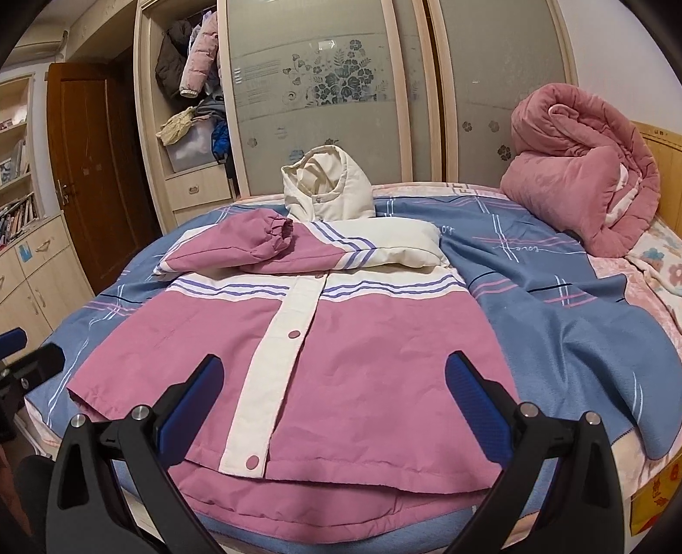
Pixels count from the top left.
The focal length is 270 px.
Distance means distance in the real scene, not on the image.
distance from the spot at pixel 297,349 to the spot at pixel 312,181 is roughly 0.597 m
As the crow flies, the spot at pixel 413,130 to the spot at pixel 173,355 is 1.206 m.
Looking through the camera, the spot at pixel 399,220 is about 0.517 m away.
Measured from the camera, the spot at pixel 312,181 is 0.757 m away.
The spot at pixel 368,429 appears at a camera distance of 0.194 m.
